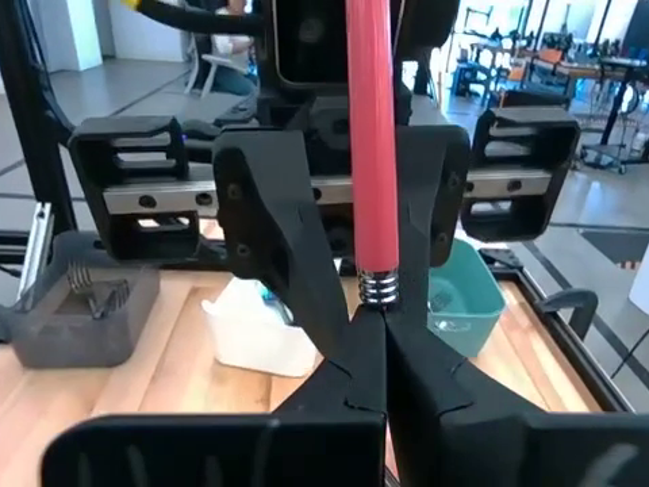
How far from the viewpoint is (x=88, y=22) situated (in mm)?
5567

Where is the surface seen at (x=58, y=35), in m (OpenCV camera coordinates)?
(-3.160, -2.478, 5.342)

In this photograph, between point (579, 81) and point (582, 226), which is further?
point (579, 81)

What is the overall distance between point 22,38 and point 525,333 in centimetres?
76.0

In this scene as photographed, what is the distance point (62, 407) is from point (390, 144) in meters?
0.509

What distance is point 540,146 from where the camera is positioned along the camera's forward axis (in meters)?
0.175

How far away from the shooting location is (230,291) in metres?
0.586

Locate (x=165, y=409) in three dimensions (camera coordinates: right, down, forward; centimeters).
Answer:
(-16.9, 17.7, 47.4)

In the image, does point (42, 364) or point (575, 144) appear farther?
point (42, 364)

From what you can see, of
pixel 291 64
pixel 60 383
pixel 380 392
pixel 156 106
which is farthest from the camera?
pixel 156 106

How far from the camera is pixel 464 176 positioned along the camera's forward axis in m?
0.155

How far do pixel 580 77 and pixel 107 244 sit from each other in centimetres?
516.6

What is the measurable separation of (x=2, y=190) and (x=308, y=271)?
138.18 inches

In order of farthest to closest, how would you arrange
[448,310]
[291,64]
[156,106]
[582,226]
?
[156,106] > [582,226] > [448,310] > [291,64]

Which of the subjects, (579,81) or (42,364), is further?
(579,81)

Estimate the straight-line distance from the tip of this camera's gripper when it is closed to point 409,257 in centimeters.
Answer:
2.5

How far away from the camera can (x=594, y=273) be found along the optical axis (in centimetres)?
238.4

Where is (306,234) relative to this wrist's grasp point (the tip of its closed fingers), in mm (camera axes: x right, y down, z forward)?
(-21, -22, 24)

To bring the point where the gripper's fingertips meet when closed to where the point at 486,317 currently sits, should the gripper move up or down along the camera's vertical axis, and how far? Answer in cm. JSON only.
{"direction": "down", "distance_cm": 7.0}

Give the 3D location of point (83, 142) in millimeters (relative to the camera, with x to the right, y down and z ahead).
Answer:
(-82, -34, 153)

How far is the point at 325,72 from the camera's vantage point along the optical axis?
0.546ft

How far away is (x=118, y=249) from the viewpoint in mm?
178

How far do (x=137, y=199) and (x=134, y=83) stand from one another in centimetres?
574.8

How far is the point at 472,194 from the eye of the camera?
0.178 m

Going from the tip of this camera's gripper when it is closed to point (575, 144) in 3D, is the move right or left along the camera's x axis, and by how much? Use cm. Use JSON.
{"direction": "right", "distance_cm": 8.1}

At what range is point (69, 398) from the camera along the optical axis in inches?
18.98

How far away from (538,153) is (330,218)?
0.090 m
